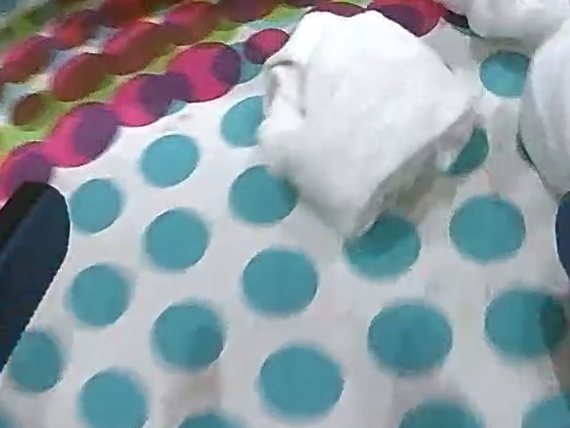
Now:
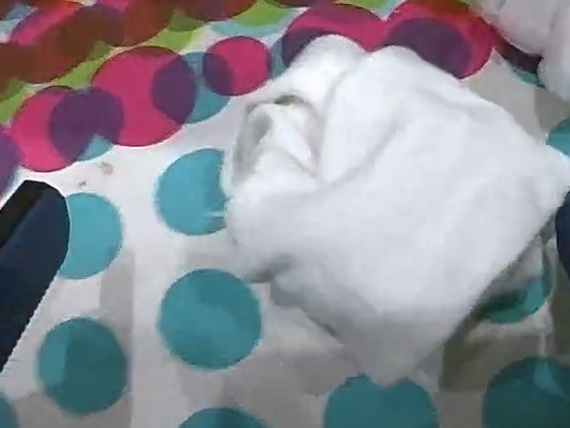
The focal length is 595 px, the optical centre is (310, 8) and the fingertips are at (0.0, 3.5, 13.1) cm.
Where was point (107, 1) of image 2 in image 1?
[172, 18]
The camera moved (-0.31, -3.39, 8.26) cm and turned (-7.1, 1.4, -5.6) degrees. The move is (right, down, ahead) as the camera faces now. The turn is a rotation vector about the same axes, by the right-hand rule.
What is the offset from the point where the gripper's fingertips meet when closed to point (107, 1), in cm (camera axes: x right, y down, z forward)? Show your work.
Same point in image 1: (172, 18)
Lens distortion: small
Corrected for the turn = (172, 18) rotated by (7.1, -1.4, 5.6) degrees = (159, -70)
Parallax in y = -70 - 1 = -71 px
Pixels from centre = -70 - 8 = -78 px
Depth = (focal length · move down - pixels from centre · move ahead) / parallax = (595 · (-3.39) - (-78) · 8.26) / (-71) = (-2017.05 - (-644.28)) / (-71) = -1372.77 / (-71) = 19.3 cm
Right of the camera ≈ -6.9 cm
Down from the camera ≈ -0.2 cm
From the fingertips = (right, down, depth) - fingertips = (-6.9, -0.2, 19.3) - (0.0, 3.5, 13.1) = (-6.9, -3.7, 6.2) cm
If I closed now, would that point be between the fingertips? no
